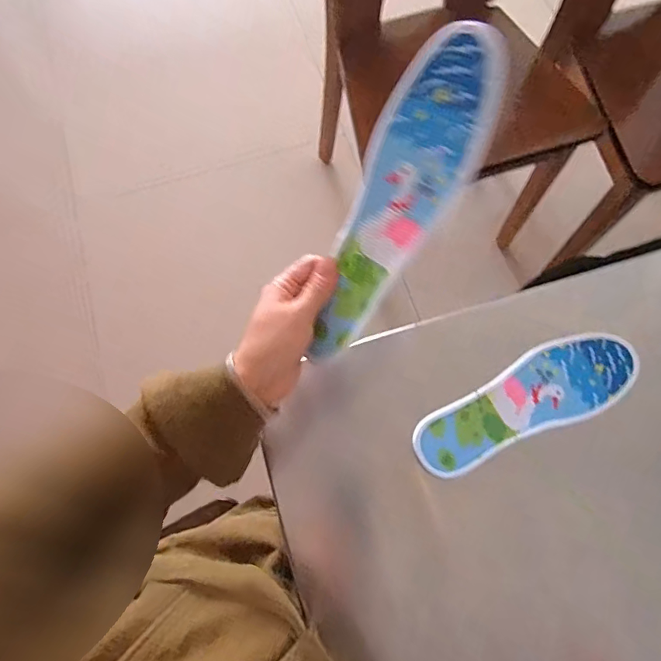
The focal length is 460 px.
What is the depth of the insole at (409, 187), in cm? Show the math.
Endpoints: (467, 19), (342, 349)
Physical size ~ 24.5 cm
Size in pixels = sqrt((467 - 342)**2 + (349 - 19)**2) = 353 px
Distance from the camera = focal length * physical size / size in pixels = 460 * 24.5 / 353 = 31.9 cm
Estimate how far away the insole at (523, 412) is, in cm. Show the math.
Endpoints: (413, 449), (635, 351)
Physical size ~ 24.0 cm
Size in pixels = sqrt((635 - 413)**2 + (449 - 351)**2) = 243 px
Distance from the camera = focal length * physical size / size in pixels = 460 * 24.0 / 243 = 45.4 cm
